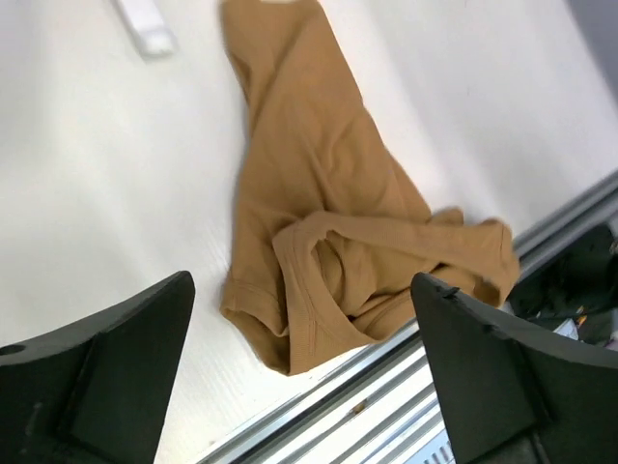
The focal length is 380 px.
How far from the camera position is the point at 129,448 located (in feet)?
0.318

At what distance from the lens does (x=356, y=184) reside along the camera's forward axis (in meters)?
0.381

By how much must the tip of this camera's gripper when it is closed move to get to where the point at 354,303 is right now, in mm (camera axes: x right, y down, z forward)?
(43, 44, 202)

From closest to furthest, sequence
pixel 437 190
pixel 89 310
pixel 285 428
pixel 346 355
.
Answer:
pixel 89 310 < pixel 285 428 < pixel 346 355 < pixel 437 190

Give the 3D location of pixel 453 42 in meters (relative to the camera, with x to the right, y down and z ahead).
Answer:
(0.178, -0.241, 0.466)

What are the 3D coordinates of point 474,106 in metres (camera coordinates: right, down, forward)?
(0.204, -0.160, 0.464)

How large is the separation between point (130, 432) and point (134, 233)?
0.839 ft

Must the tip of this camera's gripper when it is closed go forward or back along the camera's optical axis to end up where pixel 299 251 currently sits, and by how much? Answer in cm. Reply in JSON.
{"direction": "forward", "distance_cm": 15.4}

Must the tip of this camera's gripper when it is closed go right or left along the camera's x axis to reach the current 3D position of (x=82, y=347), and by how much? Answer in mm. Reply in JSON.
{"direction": "left", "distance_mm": 46}

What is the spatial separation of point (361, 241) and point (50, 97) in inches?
11.66

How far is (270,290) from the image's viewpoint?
337 mm

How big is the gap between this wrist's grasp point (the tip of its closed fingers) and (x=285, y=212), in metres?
0.209

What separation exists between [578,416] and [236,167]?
0.333 metres

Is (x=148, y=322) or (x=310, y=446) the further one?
(x=310, y=446)

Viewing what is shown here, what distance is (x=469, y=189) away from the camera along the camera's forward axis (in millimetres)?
446

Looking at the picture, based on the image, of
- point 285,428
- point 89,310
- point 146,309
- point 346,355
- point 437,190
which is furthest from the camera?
point 437,190

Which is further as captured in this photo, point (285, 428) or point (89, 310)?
point (285, 428)

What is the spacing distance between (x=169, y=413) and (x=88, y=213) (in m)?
0.183

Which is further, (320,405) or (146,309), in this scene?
(320,405)

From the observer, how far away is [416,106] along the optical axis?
0.436 metres

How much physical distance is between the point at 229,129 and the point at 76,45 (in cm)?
14.7

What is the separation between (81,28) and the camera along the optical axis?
33.1 centimetres

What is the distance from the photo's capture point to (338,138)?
1.237ft

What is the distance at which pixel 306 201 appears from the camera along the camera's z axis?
0.363 metres

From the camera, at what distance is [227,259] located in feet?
1.136

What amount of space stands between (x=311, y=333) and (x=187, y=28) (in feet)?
1.022

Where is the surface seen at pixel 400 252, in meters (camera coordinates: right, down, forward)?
(0.085, 0.016, 0.358)
